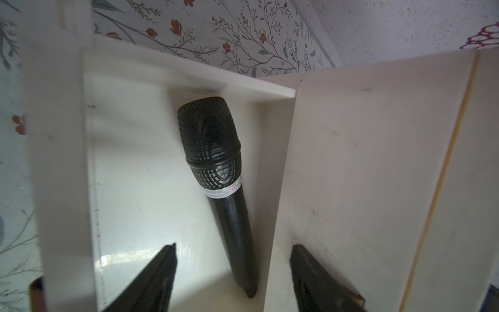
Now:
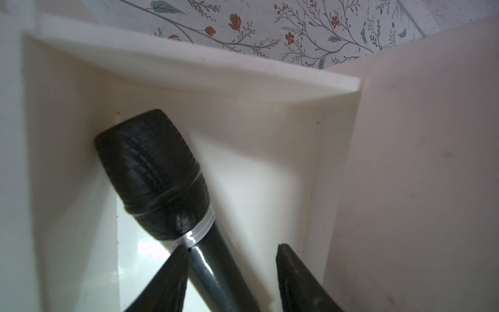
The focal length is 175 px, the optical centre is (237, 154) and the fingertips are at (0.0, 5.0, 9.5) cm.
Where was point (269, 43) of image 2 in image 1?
[209, 50]
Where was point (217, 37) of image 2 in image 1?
[159, 39]
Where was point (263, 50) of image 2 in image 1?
[203, 56]
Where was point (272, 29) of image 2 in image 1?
[211, 38]
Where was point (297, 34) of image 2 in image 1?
[233, 45]
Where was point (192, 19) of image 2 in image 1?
[132, 19]
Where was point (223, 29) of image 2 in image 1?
[164, 33]
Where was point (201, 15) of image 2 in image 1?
[142, 16]
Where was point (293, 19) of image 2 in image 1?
[229, 32]
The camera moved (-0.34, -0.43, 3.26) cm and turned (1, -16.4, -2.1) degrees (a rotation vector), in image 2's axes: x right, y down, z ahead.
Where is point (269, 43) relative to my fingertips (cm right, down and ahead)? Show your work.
In image 1: (209, 50)
Lens distortion: small, but non-square pixels can throw off triangulation
Depth ~ 21.6 cm
Right of the camera ~ 4.0 cm
Down from the camera ~ -12.9 cm
From the fingertips = (right, down, depth) - fingertips = (4.0, -12.9, 21.6) - (0.0, 5.0, 9.5) = (4.0, -17.9, 12.1) cm
Is that point where the fingertips would close? no
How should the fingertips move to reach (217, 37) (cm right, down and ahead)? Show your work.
In image 1: (159, 39)
Lens distortion: small
With the camera's turn undone = (159, 39) rotated by (-1, 16.4, 2.1) degrees = (218, 50)
Parallax in y = 50 - 37 = 13 px
Pixels from centre = 50 - 154 = -104 px
Depth = (focal length * move down - pixels from centre * move ahead) / parallax = (175 * (-0.43) - (-104) * 3.26) / 13 = (-75.25 - (-339.04)) / 13 = 263.79 / 13 = 20.3 cm
Right of the camera ~ -2.3 cm
Down from the camera ~ -12.8 cm
From the fingertips = (right, down, depth) - fingertips = (-2.3, -12.8, 20.3) - (0.0, 5.0, 9.5) = (-2.3, -17.8, 10.8) cm
Is that point where the fingertips would close? no
